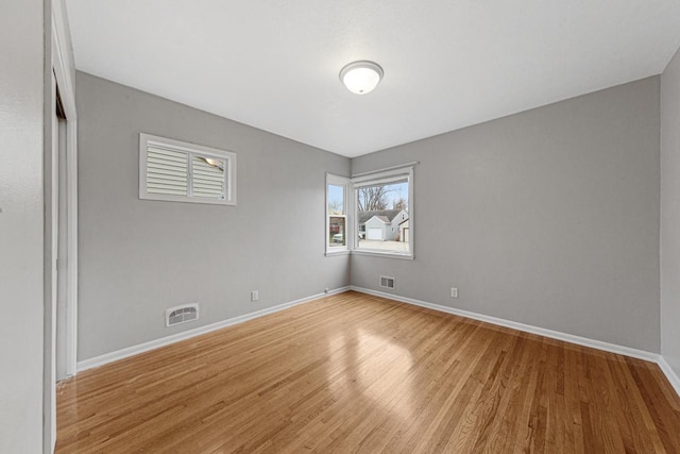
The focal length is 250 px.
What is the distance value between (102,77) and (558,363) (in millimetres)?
4947

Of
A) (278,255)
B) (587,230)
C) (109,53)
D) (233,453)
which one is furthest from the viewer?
(278,255)

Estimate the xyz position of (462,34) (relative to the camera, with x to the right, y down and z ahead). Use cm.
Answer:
(90, -141, 186)

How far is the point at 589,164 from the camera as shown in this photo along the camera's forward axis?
264 centimetres

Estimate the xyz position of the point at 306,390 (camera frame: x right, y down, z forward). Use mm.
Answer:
(-258, 1259, 1952)

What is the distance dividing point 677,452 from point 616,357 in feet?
3.93

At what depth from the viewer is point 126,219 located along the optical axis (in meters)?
2.47

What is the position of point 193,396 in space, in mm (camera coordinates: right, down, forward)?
(-1089, 1259, 1892)

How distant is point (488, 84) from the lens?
8.18 feet

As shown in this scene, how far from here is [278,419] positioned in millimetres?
1675

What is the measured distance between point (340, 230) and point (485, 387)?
11.1 feet

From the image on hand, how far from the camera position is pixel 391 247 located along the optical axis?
4.53m

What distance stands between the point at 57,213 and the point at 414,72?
322 cm

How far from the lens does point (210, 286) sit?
9.98 feet

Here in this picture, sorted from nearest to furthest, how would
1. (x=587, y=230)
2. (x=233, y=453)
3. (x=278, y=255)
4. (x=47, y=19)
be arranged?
(x=47, y=19), (x=233, y=453), (x=587, y=230), (x=278, y=255)

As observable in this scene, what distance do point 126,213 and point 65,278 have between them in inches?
27.6

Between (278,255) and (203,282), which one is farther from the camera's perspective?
(278,255)

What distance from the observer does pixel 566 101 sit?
2.76 m

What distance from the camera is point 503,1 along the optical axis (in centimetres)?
159

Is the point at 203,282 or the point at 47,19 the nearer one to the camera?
the point at 47,19

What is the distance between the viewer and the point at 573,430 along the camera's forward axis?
1596 mm

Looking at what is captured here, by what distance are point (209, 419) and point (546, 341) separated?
3278mm

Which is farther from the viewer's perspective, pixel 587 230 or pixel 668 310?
pixel 587 230
